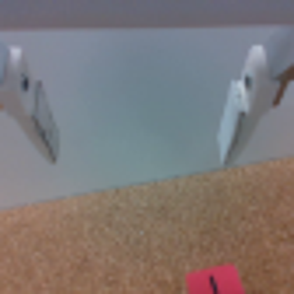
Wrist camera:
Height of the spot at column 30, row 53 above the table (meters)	0.164
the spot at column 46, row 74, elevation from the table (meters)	0.142
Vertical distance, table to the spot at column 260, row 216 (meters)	0.000
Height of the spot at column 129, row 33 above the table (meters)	0.164
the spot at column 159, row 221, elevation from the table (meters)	0.000
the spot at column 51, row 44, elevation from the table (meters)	0.169
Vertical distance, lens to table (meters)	0.238
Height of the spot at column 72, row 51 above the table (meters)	0.158
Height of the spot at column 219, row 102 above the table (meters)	0.077
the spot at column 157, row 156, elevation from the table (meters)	0.028
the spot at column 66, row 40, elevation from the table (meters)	0.169
